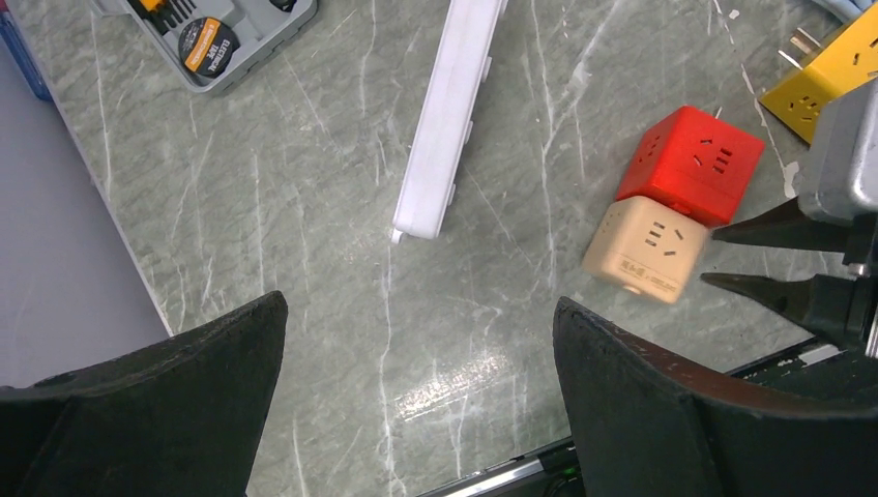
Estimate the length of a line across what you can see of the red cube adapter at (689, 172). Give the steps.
Real size ≈ 6.3 cm
Endpoints: (673, 208), (715, 118)
Size in pixels = √((715 - 673)² + (208 - 118)²) = 99 px
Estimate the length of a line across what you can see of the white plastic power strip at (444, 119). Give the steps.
Real size ≈ 3.2 cm
Endpoints: (421, 113), (471, 127)
Size in pixels = √((471 - 421)² + (127 - 113)²) = 52 px
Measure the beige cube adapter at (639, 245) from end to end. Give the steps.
Real size ≈ 6.6 cm
Endpoints: (599, 226), (691, 269)
Size in pixels = √((691 - 599)² + (269 - 226)²) = 102 px
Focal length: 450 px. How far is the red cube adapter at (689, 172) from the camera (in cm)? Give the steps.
Depth = focal length × real size / size in pixels = 450 × 6.3 / 99 = 28.6 cm
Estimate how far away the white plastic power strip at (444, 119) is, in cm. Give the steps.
Depth = focal length × real size / size in pixels = 450 × 3.2 / 52 = 27.7 cm
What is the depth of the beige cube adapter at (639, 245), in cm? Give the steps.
Depth = focal length × real size / size in pixels = 450 × 6.6 / 102 = 29.1 cm
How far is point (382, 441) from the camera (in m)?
0.375
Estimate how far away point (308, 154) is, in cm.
35.9
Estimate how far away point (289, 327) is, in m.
0.371
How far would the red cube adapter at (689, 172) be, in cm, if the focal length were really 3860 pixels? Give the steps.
Depth = focal length × real size / size in pixels = 3860 × 6.3 / 99 = 245.6 cm
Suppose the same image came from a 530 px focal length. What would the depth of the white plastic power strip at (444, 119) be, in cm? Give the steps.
Depth = focal length × real size / size in pixels = 530 × 3.2 / 52 = 32.6 cm
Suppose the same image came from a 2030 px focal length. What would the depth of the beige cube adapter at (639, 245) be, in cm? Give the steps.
Depth = focal length × real size / size in pixels = 2030 × 6.6 / 102 = 131.4 cm
